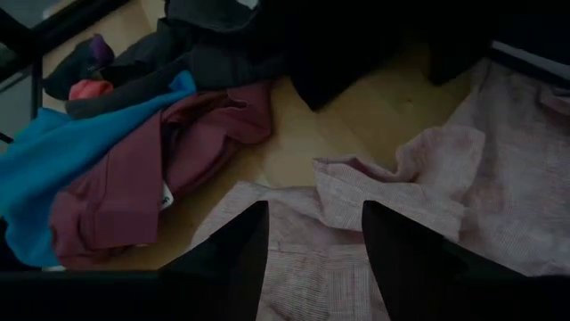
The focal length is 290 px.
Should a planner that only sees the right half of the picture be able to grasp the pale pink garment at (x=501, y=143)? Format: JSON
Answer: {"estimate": "yes"}
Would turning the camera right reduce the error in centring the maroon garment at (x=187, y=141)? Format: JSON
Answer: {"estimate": "no"}
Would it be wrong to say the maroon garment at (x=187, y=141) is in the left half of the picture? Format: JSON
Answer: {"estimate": "no"}
